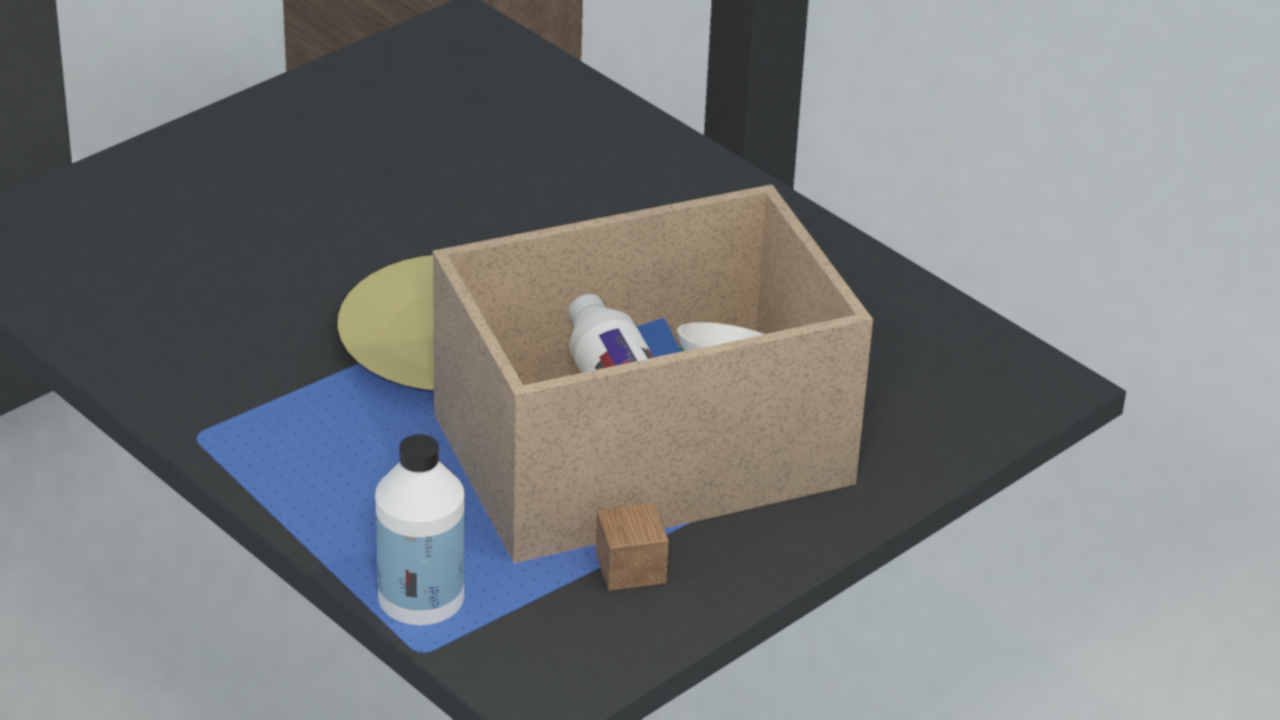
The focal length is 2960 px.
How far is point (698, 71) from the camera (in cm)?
457.4
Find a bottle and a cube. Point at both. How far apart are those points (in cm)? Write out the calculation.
Bottle: at (420, 536), depth ≈ 223.6 cm
Cube: at (631, 546), depth ≈ 230.5 cm
Offset across the image ≈ 16.0 cm
Depth offset = 230.5 - 223.6 = 6.9 cm
Distance = √(offset across the image² + depth offset²) = √(16.0² + 6.9²) = 17.4 cm
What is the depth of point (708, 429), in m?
2.345
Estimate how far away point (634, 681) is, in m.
2.250
